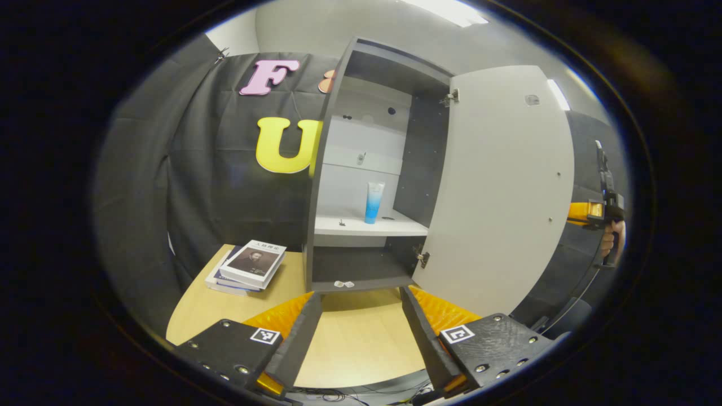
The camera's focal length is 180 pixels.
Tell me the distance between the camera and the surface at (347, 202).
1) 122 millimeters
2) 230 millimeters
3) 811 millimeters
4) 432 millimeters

3

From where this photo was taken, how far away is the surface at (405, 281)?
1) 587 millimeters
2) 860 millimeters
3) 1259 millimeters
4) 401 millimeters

1

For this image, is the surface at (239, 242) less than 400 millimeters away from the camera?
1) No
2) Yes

1

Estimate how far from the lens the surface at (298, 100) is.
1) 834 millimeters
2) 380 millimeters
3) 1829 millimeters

1

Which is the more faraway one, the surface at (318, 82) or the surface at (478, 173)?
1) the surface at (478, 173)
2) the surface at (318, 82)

2

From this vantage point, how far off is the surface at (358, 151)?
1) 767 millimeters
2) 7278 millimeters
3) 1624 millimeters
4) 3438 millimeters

1

